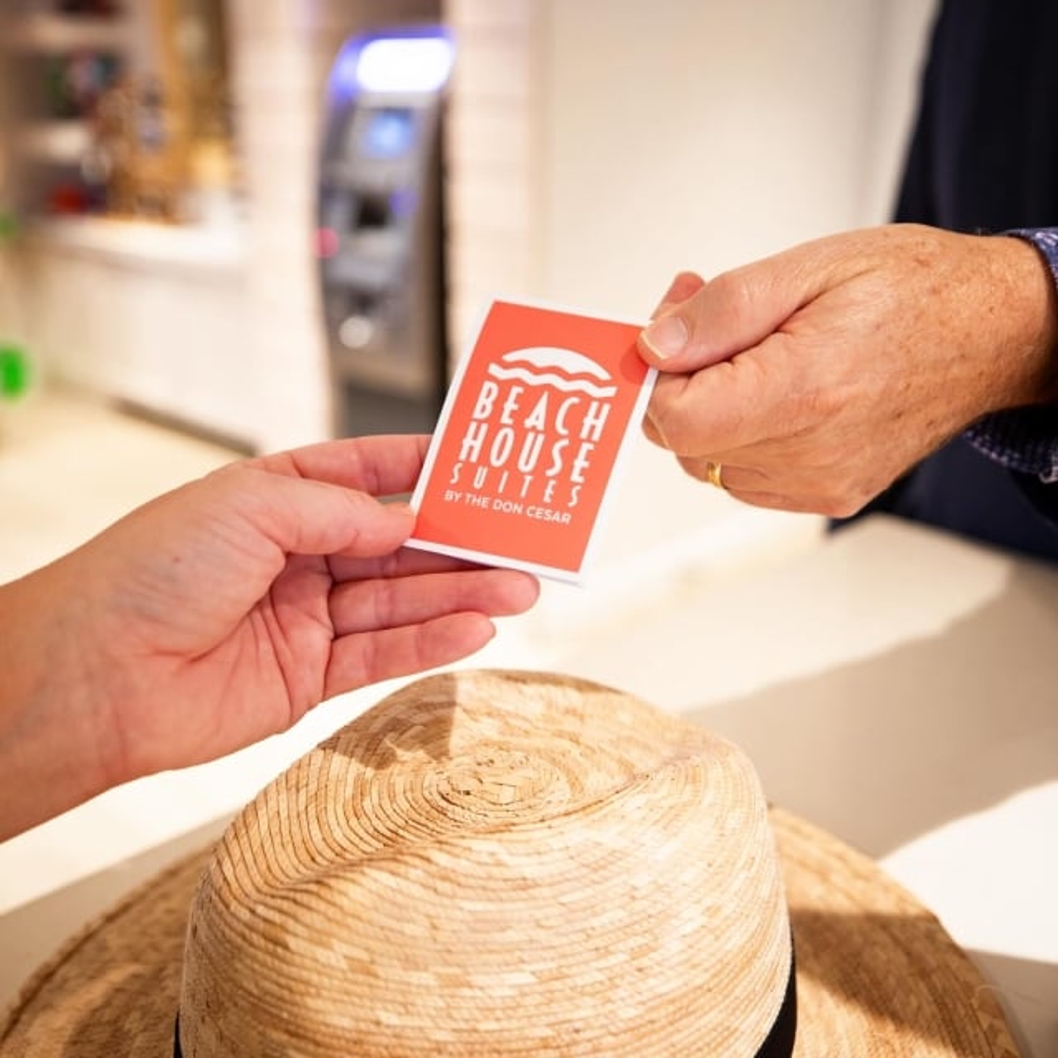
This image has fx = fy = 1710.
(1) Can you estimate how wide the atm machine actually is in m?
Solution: ~0.4 metres
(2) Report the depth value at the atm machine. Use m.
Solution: ~5.0 metres
